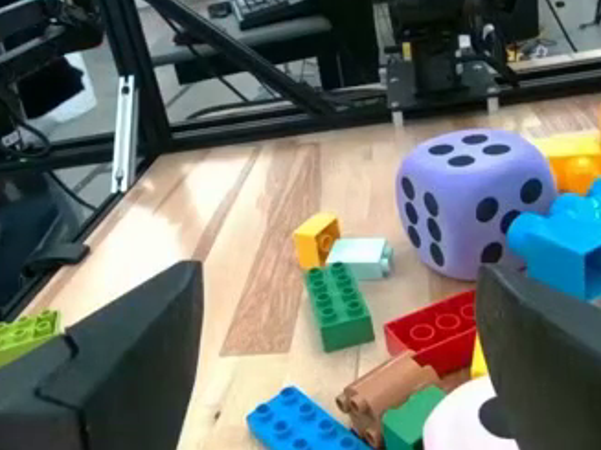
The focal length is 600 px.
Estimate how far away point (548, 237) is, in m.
0.312
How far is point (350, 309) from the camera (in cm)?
36.3
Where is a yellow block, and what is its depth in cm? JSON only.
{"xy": [315, 237], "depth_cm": 44.4}
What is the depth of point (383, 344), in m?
0.356
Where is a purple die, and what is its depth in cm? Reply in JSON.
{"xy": [475, 179], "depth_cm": 36.3}
